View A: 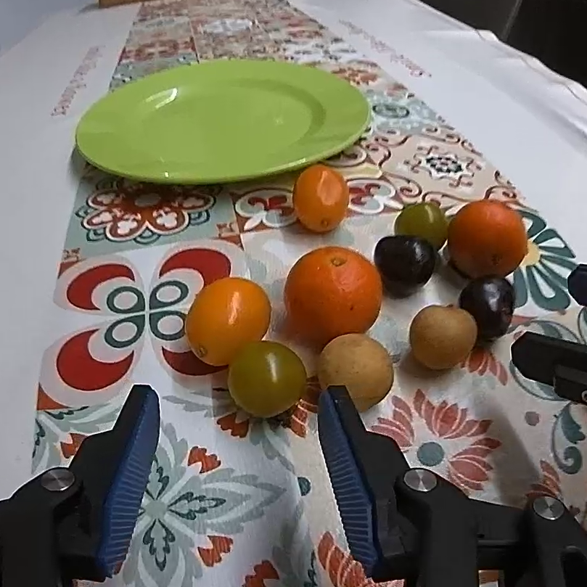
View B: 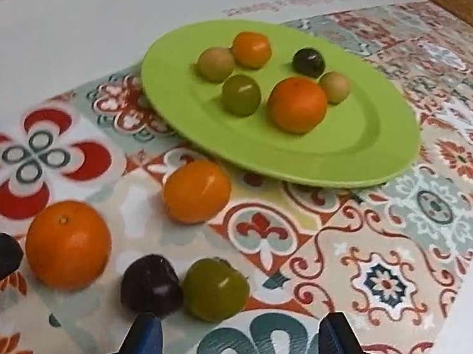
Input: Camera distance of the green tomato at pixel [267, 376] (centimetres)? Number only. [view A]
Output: 15.0
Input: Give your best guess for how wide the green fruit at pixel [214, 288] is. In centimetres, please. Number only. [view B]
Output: 2.9
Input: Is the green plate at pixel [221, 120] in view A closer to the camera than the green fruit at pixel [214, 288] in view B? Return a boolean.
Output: False
